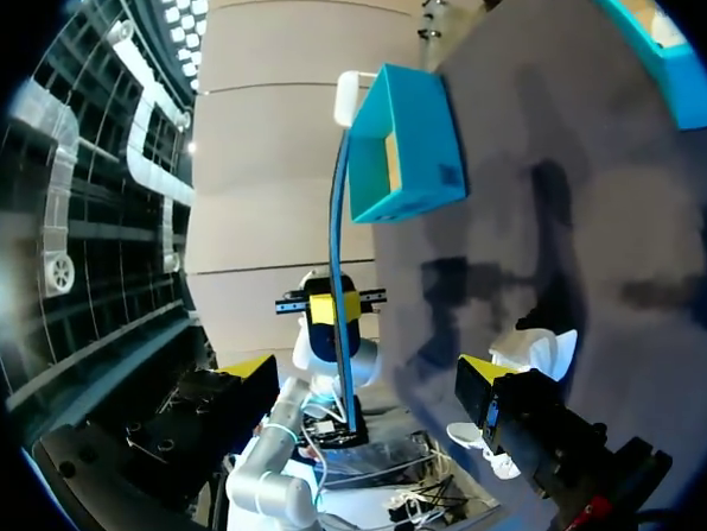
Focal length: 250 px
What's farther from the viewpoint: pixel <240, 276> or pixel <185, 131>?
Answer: pixel <185, 131>
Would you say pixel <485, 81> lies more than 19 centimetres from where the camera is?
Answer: yep
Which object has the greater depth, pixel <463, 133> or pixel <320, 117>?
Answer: pixel <320, 117>
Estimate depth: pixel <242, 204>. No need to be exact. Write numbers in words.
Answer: one hundred sixty-six centimetres
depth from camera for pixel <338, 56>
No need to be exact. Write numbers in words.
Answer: one hundred forty-seven centimetres
